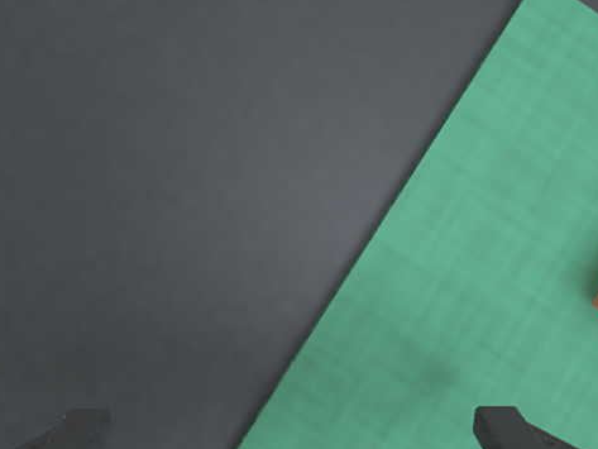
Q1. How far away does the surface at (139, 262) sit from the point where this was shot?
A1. Looks like 112 millimeters.

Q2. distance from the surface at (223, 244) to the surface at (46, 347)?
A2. I get 49 millimeters.

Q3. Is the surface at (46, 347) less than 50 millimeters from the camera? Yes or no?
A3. no

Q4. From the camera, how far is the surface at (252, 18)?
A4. The depth is 116 millimeters.

